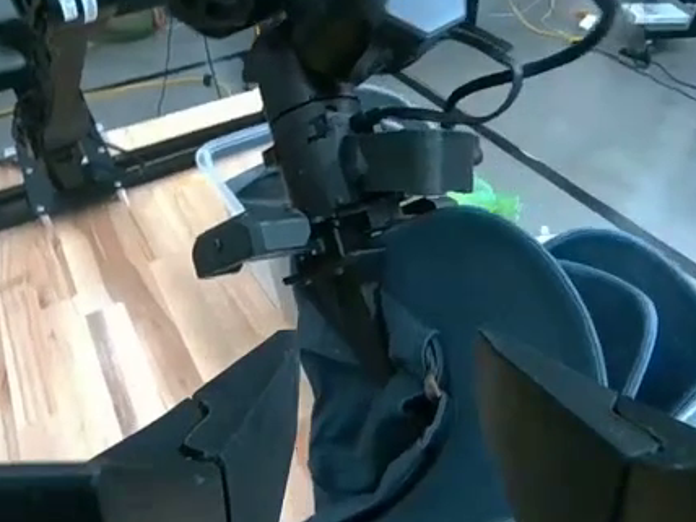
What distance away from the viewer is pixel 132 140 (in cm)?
88.5

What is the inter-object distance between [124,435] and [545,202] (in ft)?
6.043

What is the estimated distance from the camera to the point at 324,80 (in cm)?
29.2

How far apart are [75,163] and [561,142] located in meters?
2.119

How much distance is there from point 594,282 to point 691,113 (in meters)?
2.635

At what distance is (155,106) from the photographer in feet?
8.393

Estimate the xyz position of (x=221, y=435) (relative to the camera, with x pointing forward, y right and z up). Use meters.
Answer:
(0.063, -0.015, -0.021)

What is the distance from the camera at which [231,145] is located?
60.6 cm

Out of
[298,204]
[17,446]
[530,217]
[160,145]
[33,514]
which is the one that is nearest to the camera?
[33,514]

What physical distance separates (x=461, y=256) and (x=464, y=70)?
118.08 inches

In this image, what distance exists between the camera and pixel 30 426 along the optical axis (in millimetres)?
511

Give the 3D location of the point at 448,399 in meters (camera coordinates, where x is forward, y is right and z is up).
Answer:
(0.243, 0.046, -0.064)

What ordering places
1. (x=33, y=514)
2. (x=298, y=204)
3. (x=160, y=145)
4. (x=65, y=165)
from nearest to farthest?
(x=33, y=514) → (x=298, y=204) → (x=65, y=165) → (x=160, y=145)

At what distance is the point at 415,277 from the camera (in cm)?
26.6

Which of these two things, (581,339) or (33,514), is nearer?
(33,514)

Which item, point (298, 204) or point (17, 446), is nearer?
point (298, 204)

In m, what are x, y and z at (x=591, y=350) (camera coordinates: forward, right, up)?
(0.214, 0.098, -0.036)

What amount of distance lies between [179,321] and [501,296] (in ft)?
1.496

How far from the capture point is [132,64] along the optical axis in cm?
302.0

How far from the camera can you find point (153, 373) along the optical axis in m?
0.555

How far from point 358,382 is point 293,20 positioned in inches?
8.03

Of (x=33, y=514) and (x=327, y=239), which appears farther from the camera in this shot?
(x=327, y=239)

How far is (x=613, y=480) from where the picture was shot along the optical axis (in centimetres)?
6.1
